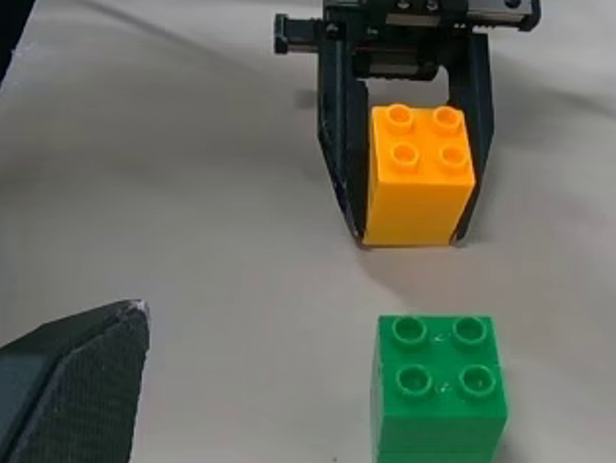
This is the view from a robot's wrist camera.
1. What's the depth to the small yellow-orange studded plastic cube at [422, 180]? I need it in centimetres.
Looks like 23.9 centimetres.
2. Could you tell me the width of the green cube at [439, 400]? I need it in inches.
1.2 inches, roughly.
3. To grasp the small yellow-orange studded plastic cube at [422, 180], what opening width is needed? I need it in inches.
Just about 1.3 inches.
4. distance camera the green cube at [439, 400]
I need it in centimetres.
It's roughly 18.5 centimetres from the lens.
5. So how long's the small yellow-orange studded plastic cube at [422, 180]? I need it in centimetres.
Somewhere around 4.5 centimetres.
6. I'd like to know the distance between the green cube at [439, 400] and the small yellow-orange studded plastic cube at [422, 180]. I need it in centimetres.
Looks like 7.9 centimetres.
